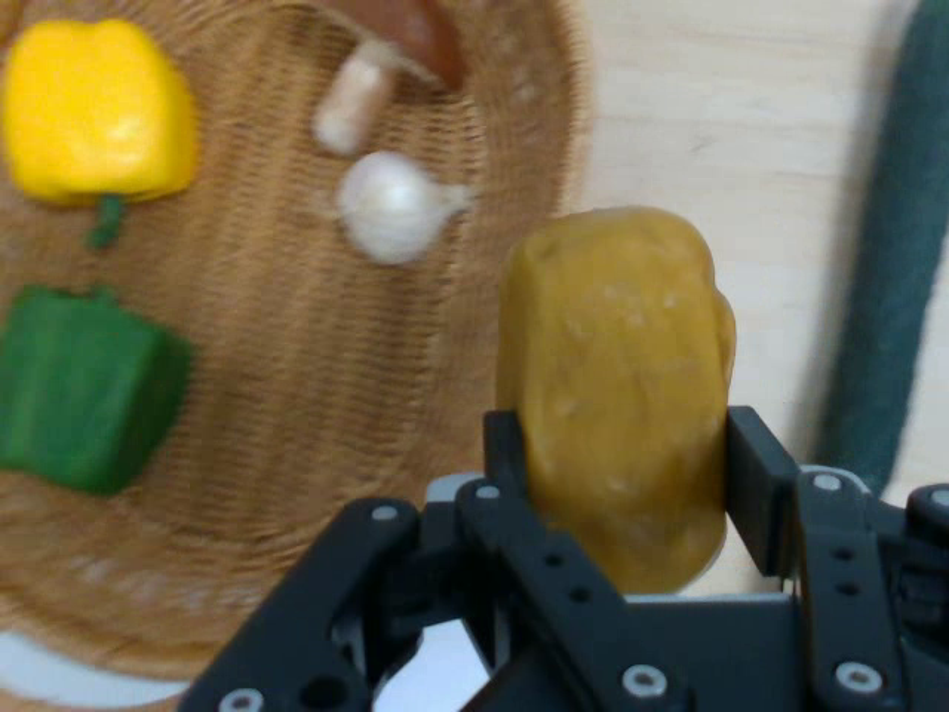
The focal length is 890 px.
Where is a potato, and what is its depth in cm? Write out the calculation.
Pixel: (616, 389)
Opposite edges: (497, 394), (727, 405)
Size in the image = sqrt((727 - 497)^2 + (405 - 394)^2) = 230 px
Actual size ≈ 5.0 cm
Depth = focal length * actual size / size in the image = 890 * 5.0 / 230 = 19.3 cm
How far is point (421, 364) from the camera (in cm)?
40.5
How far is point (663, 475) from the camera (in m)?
0.18
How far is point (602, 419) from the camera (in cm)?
17.8
